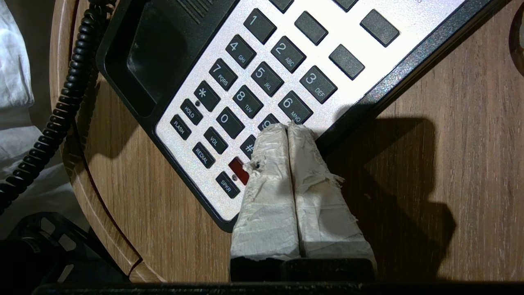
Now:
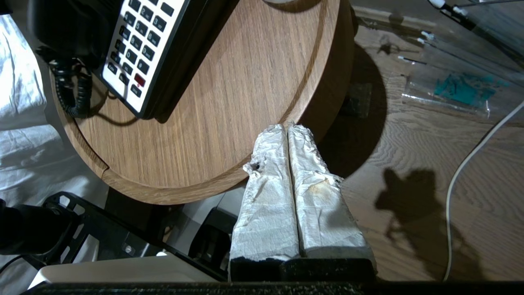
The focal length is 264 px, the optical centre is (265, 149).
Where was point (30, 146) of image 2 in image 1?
[5, 156]
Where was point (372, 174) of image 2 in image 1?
hidden
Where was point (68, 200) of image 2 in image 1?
[52, 226]
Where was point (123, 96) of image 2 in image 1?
[197, 182]
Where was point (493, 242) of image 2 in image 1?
out of view
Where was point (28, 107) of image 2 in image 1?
[5, 106]
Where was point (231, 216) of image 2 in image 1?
hidden
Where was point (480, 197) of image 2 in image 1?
out of view
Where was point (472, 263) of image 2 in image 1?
out of view
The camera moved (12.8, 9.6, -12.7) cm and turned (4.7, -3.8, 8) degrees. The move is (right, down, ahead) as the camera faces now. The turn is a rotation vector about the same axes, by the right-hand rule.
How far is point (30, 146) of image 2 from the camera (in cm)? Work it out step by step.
Match in image 1: (5, 156)
Lens distortion: too large to triangulate
Estimated depth: about 50.5 cm
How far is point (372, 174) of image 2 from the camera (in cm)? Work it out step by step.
Match in image 1: hidden, so can't triangulate
Estimated depth: about 76.8 cm
